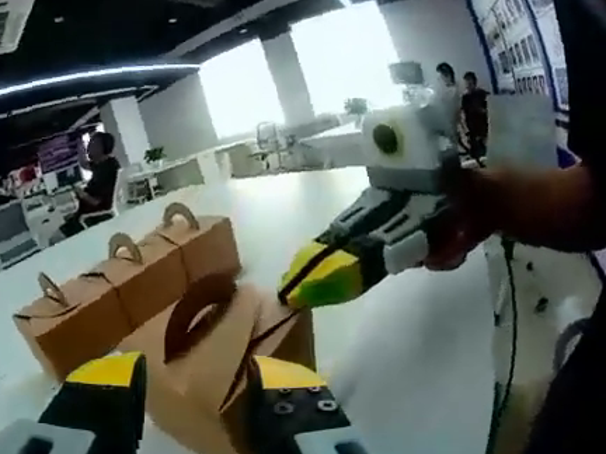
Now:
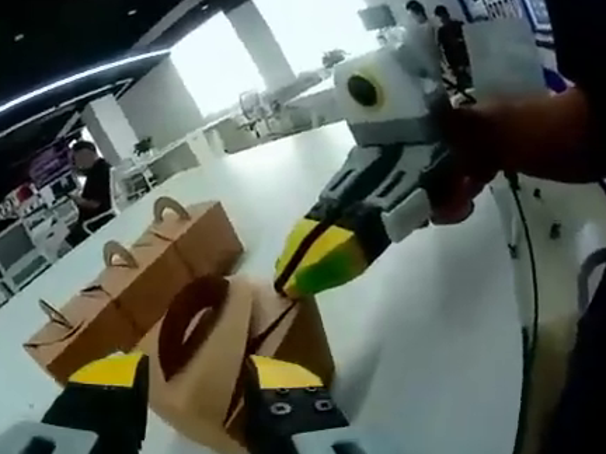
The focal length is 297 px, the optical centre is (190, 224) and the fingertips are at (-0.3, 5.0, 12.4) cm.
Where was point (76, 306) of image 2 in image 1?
[73, 287]
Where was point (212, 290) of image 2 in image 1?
[220, 290]
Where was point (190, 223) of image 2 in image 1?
[198, 232]
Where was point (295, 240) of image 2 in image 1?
[302, 258]
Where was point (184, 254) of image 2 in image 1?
[186, 260]
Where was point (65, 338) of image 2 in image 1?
[58, 315]
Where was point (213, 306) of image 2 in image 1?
[220, 303]
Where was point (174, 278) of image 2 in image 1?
[173, 280]
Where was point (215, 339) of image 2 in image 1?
[217, 334]
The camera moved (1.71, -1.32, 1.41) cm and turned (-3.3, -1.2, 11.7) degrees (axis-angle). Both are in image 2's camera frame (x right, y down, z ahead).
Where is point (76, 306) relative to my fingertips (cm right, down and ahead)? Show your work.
Same point in image 1: (73, 287)
Lens distortion: too large to triangulate
Depth by eye ≈ 29.1 cm
Right of the camera ≈ -12.1 cm
Down from the camera ≈ 8.7 cm
From the fingertips = (right, down, depth) - fingertips = (-12.1, 8.7, 29.1) - (-0.3, 5.0, 12.4) = (-11.8, 3.7, 16.7) cm
Between the fingers? no
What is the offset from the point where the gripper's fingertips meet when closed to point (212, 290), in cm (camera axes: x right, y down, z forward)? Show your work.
Same point in image 1: (220, 290)
Lens distortion: small
Corrected for the turn = (220, 290) rotated by (3.3, 1.2, -11.7) degrees = (237, 265)
Shift in x = 237 - 212 = 25 px
Pixels from centre = 237 - 190 = 47 px
Depth = (focal length · move right - pixels from centre · move ahead) / shift = (297 · 1.71 - 47 · 1.41) / 25 = (507.87 - 66.27) / 25 = 441.6 / 25 = 17.7 cm
Right of the camera = (x - centre x) · depth / focal length = (212 - 190) · 17.7 / 297 = 1.3 cm
Down from the camera = (y - centre y) · depth / focal length = (290 - 224) · 17.7 / 297 = 3.9 cm
From the fingertips = (right, down, depth) - fingertips = (1.3, 3.9, 17.7) - (-0.3, 5.0, 12.4) = (1.6, -1.1, 5.3) cm
Between the fingers? no
